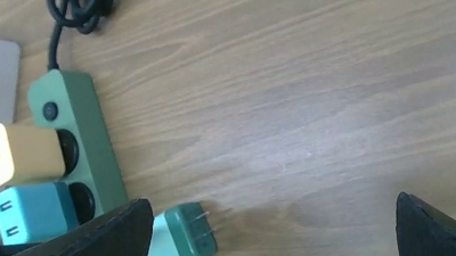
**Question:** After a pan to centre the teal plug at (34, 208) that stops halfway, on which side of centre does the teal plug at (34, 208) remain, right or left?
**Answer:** left

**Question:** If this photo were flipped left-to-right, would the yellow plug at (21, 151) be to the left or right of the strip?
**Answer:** right

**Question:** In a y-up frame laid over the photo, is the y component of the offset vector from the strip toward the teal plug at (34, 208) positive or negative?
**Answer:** negative

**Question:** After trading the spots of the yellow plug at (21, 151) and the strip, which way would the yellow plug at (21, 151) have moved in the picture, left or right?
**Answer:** right

